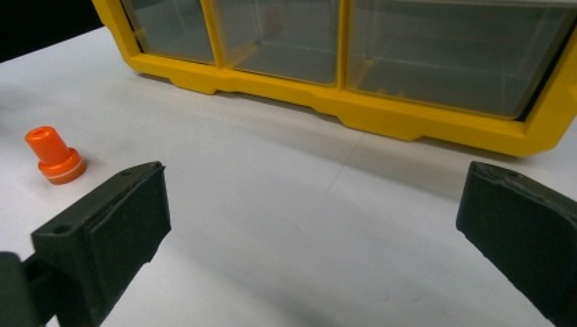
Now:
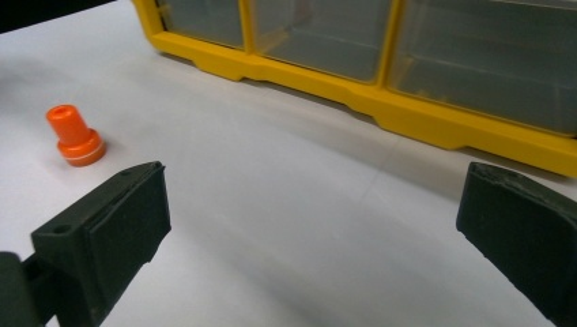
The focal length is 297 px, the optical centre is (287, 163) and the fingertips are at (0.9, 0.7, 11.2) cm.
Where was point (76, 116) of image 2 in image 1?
[54, 136]
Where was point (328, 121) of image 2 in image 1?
[296, 124]
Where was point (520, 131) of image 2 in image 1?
[470, 118]
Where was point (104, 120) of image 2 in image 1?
[83, 139]
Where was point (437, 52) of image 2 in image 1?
[395, 53]
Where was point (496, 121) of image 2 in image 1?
[448, 111]
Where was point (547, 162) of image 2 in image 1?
[497, 145]
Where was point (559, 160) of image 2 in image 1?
[505, 141]
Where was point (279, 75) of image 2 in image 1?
[249, 85]
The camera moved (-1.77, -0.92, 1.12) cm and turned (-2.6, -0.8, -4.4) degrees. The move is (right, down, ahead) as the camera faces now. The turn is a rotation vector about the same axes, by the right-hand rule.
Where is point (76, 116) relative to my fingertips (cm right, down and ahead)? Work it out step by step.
Same point in image 1: (54, 136)
Lens distortion: small
With the camera's turn undone = (54, 136) rotated by (2.6, 0.8, 4.4) degrees = (62, 105)
Parallax in x = 62 - 76 = -14 px
Pixels from centre = 62 - 287 = -225 px
Depth = (focal length * move right - pixels from centre * move ahead) / parallax = (297 * (-1.77) - (-225) * 1.12) / (-14) = (-525.69 - (-252)) / (-14) = -273.69 / (-14) = 19.5 cm
Right of the camera ~ -14.0 cm
Down from the camera ~ -3.1 cm
Offset = (right, down, depth) - fingertips = (-14.0, -3.1, 19.5) - (0.9, 0.7, 11.2) = (-14.9, -3.8, 8.3) cm
Between the fingers? no
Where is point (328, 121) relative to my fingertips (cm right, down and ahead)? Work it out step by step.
Same point in image 1: (296, 124)
Lens distortion: small
With the camera's turn undone = (296, 124) rotated by (2.6, 0.8, 4.4) degrees = (304, 111)
Parallax in x = 304 - 328 = -24 px
Pixels from centre = 304 - 287 = 17 px
Depth = (focal length * move right - pixels from centre * move ahead) / parallax = (297 * (-1.77) - 17 * 1.12) / (-24) = (-525.69 - 19.04) / (-24) = -544.73 / (-24) = 22.7 cm
Right of the camera = (x - centre x) * depth / focal length = (328 - 287) * 22.7 / 297 = 3.1 cm
Down from the camera = (y - centre y) * depth / focal length = (121 - 163) * 22.7 / 297 = -3.2 cm
Offset = (right, down, depth) - fingertips = (3.1, -3.2, 22.7) - (0.9, 0.7, 11.2) = (2.2, -3.9, 11.5) cm
Between the fingers? no
